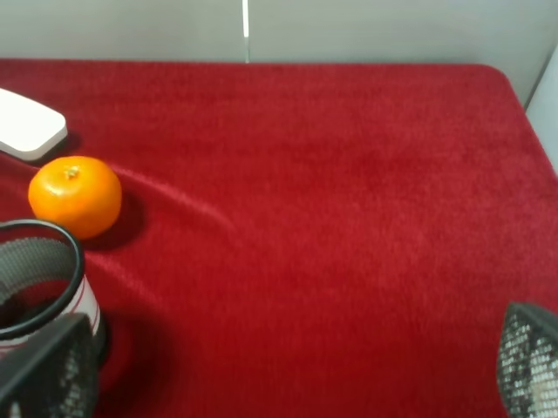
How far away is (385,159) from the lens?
56.1 cm

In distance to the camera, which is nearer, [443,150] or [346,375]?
[346,375]

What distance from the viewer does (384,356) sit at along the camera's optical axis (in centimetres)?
41.5

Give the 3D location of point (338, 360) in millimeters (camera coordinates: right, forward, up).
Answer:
(45, 411, -116)

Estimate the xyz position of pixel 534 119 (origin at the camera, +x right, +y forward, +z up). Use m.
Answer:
(0.363, 0.770, 0.129)

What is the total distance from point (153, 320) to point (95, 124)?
9.95 inches

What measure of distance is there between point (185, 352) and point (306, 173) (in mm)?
221

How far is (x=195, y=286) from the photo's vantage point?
17.67 inches

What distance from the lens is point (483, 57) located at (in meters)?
0.716

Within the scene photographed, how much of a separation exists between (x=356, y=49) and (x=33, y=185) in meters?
0.431

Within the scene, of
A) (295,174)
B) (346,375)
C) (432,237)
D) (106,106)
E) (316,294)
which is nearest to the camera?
(346,375)

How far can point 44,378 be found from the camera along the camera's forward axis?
0.088m

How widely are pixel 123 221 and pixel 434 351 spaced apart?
293mm

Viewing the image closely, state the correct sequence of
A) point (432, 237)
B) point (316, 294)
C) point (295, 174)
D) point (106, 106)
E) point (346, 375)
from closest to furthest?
point (346, 375) < point (316, 294) < point (432, 237) < point (295, 174) < point (106, 106)

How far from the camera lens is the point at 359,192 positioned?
20.81 inches

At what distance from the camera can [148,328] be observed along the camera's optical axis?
0.423 meters

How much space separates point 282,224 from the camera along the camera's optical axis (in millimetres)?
498

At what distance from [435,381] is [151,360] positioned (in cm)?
21.5

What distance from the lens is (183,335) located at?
42.0 cm

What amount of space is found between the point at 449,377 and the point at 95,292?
0.289 meters

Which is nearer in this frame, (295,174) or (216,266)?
(216,266)

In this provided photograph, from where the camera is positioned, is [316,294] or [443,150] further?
[443,150]

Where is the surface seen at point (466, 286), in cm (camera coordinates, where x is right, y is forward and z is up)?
(15.9, 46.1, -6.6)
